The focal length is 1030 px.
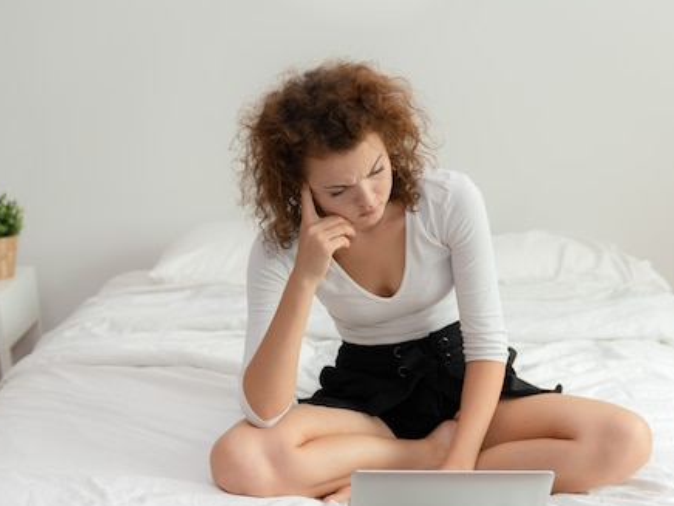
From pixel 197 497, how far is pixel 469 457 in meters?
0.43

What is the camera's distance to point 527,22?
2897 millimetres

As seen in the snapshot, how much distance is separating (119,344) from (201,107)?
0.98 meters

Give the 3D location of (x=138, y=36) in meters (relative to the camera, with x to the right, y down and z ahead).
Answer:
(-0.56, -0.61, 2.95)

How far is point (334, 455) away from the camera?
64.1 inches

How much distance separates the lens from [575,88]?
2926mm

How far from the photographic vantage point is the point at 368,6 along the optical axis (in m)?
2.90

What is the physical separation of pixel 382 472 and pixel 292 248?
22.2 inches

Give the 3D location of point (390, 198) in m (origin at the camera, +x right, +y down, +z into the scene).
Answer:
(0.09, -0.09, 1.79)

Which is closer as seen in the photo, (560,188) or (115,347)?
(115,347)

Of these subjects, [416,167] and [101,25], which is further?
[101,25]

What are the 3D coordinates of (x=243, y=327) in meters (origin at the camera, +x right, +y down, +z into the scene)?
(-0.21, 0.17, 2.36)

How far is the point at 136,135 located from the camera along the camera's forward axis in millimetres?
3008

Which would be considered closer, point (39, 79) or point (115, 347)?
point (115, 347)

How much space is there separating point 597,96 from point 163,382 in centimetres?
156

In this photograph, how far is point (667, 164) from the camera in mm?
2949

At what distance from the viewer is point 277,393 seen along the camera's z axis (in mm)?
1656

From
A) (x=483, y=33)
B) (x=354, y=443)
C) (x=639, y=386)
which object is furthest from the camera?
(x=483, y=33)

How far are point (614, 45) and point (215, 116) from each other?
115 centimetres

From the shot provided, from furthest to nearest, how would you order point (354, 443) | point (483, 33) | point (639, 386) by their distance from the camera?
point (483, 33) > point (639, 386) > point (354, 443)

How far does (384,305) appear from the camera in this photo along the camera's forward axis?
5.83 ft

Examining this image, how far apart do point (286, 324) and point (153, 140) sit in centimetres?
148

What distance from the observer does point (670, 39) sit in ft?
9.44
